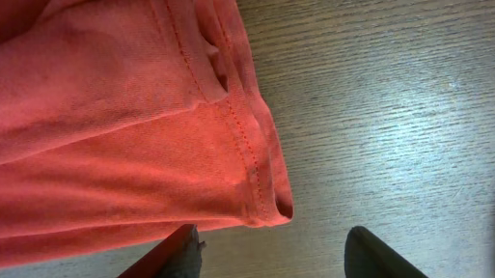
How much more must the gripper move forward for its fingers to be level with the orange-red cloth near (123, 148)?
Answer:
6.4 cm.
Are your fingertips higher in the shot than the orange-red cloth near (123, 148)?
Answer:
No.
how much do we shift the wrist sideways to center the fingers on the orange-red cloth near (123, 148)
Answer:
7.4 cm to the left.
